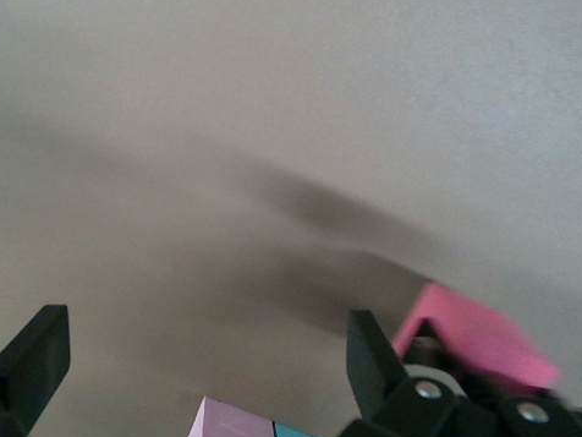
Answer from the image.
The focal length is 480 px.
Prompt: Tell me the along-axis distance from the gripper's tips to the held pink block at <473, 339>.
Response: The held pink block at <473, 339>: 2.3 inches.

Prompt: What's the distance from the claw tips to the light pink block at <231, 422>?
Response: Estimated at 10.5 inches.

Prompt: Looking at the image, is the held pink block at <473, 339> situated on the gripper's left or right?
Response: Hmm, right.

